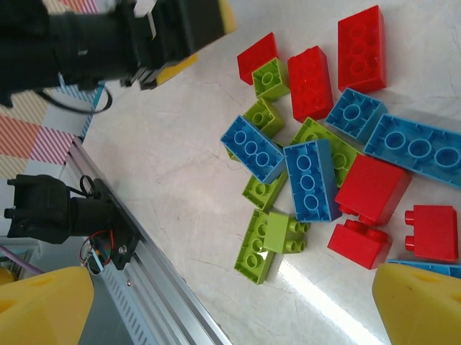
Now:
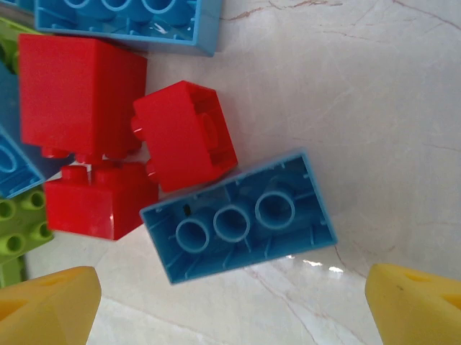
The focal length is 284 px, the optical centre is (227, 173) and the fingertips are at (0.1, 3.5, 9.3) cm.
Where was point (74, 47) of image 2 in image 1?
[388, 169]
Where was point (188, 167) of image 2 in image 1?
[437, 249]
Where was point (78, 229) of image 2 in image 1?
[347, 255]
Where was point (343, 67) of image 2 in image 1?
out of view
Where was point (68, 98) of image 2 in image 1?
[372, 190]
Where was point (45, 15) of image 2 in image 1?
[370, 146]
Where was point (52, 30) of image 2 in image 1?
[373, 155]
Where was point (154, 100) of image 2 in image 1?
[428, 209]
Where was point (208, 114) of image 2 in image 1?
[455, 226]
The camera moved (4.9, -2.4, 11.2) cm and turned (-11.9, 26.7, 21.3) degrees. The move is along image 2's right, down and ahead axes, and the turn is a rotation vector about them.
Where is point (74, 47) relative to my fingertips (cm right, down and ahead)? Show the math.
In image 1: (388, 169)
Lens distortion: small
Without the rotation = (388, 169) rotated by (11.9, -26.7, -21.3) degrees = (225, 83)
Disparity in x = 225 - 74 = 151 px
Pixels from centre = 225 - 227 = -2 px
Depth = (focal length * move right - pixels from centre * move ahead) / disparity = (284 * 4.9 - (-2) * 11.2) / 151 = (1391.6 - (-22.4)) / 151 = 1414 / 151 = 9.4 cm
Right of the camera = (x - centre x) * depth / focal length = (74 - 227) * 9.4 / 284 = -5.1 cm
Down from the camera = (y - centre y) * depth / focal length = (47 - 173) * 9.4 / 284 = -4.2 cm
Offset = (right, down, depth) - fingertips = (-5.1, -4.2, 9.4) - (0.1, 3.5, 9.3) = (-5.2, -7.7, 0.1) cm
Between the fingers? no
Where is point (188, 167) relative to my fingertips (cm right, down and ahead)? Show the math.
In image 1: (437, 249)
Lens distortion: small
Without the rotation = (437, 249) rotated by (11.9, -26.7, -21.3) degrees = (277, 137)
Disparity in x = 277 - 188 = 89 px
Pixels from centre = 277 - 227 = 50 px
Depth = (focal length * move right - pixels from centre * move ahead) / disparity = (284 * 4.9 - 50 * 11.2) / 89 = (1391.6 - 560) / 89 = 831.6 / 89 = 9.3 cm
Right of the camera = (x - centre x) * depth / focal length = (188 - 227) * 9.3 / 284 = -1.3 cm
Down from the camera = (y - centre y) * depth / focal length = (167 - 173) * 9.3 / 284 = -0.2 cm
Offset = (right, down, depth) - fingertips = (-1.3, -0.2, 9.3) - (0.1, 3.5, 9.3) = (-1.4, -3.7, 0.0) cm
Between the fingers? no
